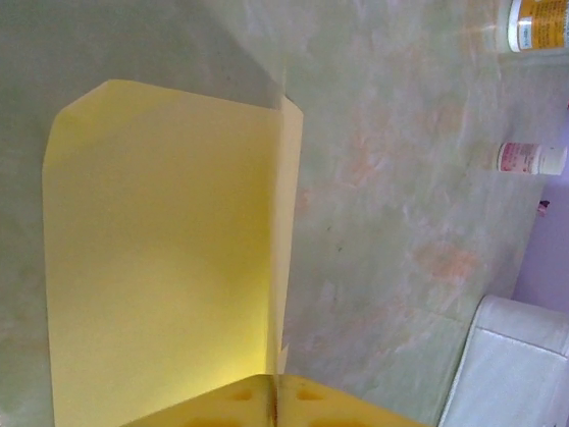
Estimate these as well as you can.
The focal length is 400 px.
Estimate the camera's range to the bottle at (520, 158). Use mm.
369 millimeters
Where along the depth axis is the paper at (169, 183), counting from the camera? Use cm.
12.3 centimeters
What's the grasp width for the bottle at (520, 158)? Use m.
0.027 meters
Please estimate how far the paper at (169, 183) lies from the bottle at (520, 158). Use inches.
14.4 inches
